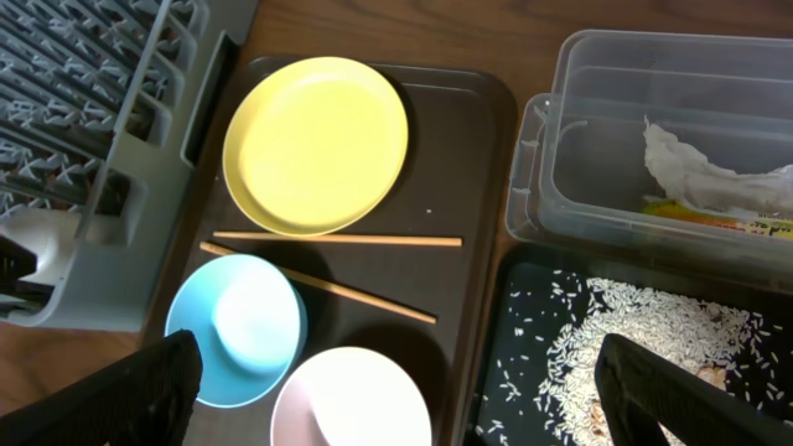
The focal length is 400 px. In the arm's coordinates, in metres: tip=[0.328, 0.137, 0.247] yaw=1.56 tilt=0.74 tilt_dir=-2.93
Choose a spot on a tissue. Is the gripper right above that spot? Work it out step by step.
Tissue: pixel (706, 167)
Going straight down, the gripper lands at: (452, 349)
Error right in the image ≈ 0.205 m
Error up in the image ≈ 0.138 m
Image right, in the arm's axes = (cos(yaw), sin(yaw)) = (cos(1.56), sin(1.56)) = (0.011, 1.000)
Image up, in the arm's axes = (-sin(yaw), cos(yaw)) = (-1.000, 0.011)
Move = error right · image right + error up · image up = 0.205 · (0.011, 1.000) + 0.138 · (-1.000, 0.011) = (-0.136, 0.207) m
Goal = tip + move = (0.328, 0.137) + (-0.136, 0.207) = (0.192, 0.344) m
Distance to move = √((-0.136)² + 0.207²) = 0.248 m
Lined up (within 0.02 m)? 0.248 ≥ 0.02, so no
